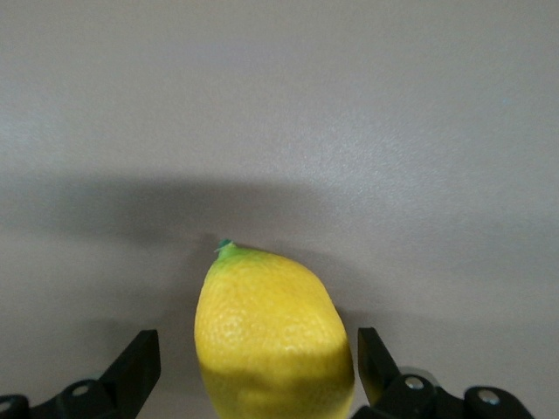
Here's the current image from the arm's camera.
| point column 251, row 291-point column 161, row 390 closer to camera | Point column 251, row 291 |
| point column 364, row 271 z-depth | 0.167 m |
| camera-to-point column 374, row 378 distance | 0.123 m |
